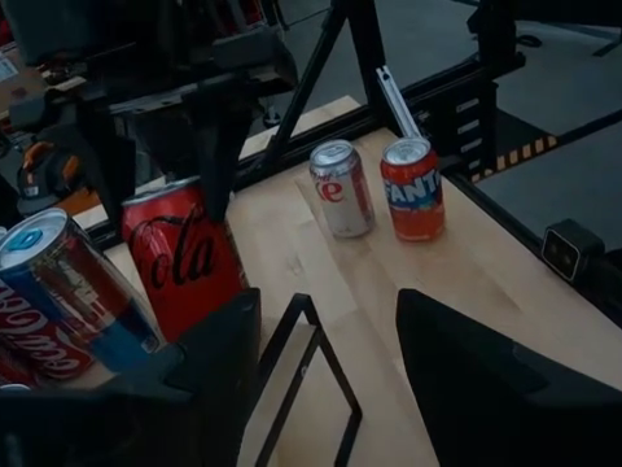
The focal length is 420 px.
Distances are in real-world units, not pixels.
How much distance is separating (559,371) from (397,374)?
0.37 meters

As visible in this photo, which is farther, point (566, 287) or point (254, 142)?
point (254, 142)

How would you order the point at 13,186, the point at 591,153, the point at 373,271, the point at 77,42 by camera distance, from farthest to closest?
the point at 13,186 → the point at 591,153 → the point at 373,271 → the point at 77,42

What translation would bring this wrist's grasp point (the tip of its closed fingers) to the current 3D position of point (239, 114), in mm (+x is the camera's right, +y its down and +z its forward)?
(-51, -94, 151)

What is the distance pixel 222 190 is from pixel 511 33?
703 mm

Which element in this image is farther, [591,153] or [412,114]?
[591,153]

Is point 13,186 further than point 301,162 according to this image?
Yes

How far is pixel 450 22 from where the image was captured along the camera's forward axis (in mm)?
3267

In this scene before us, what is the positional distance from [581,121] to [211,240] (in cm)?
220.4

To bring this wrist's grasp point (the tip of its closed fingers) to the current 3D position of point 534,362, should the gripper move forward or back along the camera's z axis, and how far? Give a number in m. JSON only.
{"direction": "back", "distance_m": 0.041}

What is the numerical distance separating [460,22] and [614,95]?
1.52m

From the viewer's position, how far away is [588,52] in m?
2.42

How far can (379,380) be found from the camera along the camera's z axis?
411 mm

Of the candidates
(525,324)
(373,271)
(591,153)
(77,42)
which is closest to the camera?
(77,42)

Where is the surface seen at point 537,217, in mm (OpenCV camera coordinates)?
(853, -61, 1615)

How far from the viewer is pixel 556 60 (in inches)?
96.50

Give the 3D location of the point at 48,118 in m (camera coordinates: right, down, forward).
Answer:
(-0.165, -0.072, 0.255)

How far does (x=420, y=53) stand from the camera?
2.99m

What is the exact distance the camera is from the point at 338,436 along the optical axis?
38.2 centimetres

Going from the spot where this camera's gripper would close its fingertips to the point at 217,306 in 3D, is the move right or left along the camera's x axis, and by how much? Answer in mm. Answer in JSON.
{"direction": "left", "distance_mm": 65}

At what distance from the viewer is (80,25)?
193 millimetres

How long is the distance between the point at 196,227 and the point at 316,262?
326 mm

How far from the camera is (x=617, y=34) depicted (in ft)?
8.14

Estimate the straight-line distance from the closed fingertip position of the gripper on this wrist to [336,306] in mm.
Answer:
394

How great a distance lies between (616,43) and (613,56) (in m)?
0.16

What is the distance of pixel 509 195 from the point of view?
1748mm

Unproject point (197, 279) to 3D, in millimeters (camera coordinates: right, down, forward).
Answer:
(-69, 28, 252)
